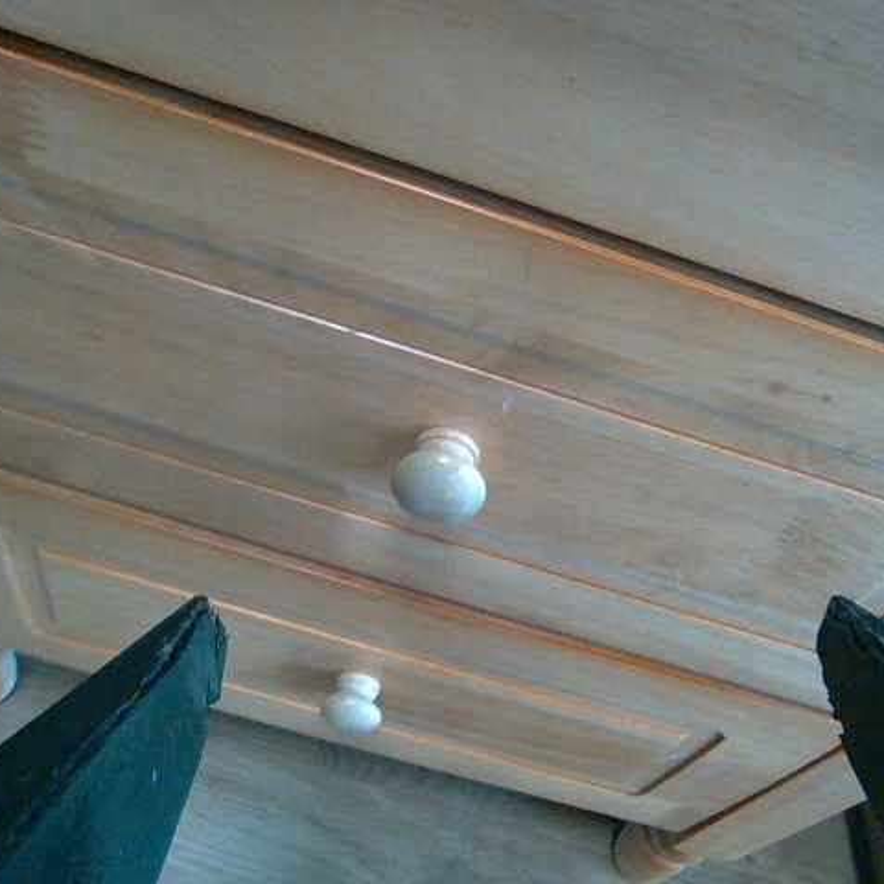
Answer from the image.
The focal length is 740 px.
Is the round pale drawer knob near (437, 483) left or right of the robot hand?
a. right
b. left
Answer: b
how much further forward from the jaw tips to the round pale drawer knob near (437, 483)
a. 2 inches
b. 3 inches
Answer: b
